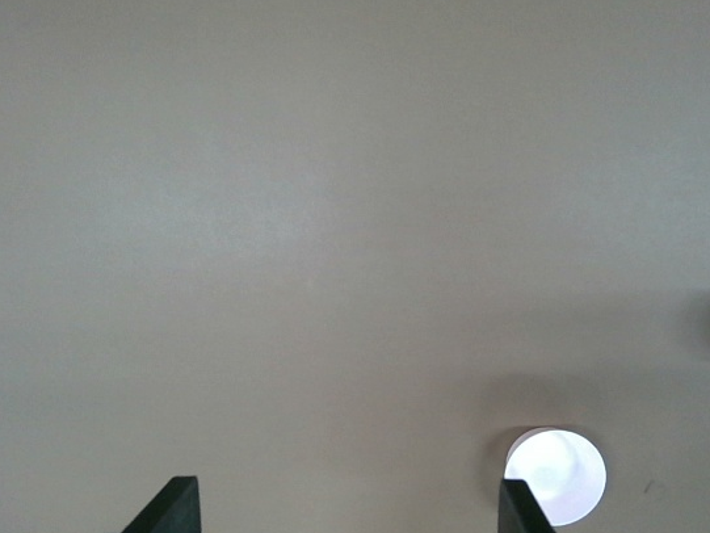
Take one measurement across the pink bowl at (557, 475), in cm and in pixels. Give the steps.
Real size ≈ 12.6 cm
Edges: (522, 436), (594, 506)
Size in pixels = √((594 − 522)² + (506 − 436)²) = 100 px
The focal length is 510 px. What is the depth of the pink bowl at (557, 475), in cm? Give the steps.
Depth = focal length × real size ÷ size in pixels = 510 × 12.6 ÷ 100 = 64.3 cm
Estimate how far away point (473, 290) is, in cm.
61.4
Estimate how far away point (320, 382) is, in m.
0.635
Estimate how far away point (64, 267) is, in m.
0.628
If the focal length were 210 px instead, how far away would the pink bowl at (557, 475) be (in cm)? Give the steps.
Depth = focal length × real size ÷ size in pixels = 210 × 12.6 ÷ 100 = 26.5 cm
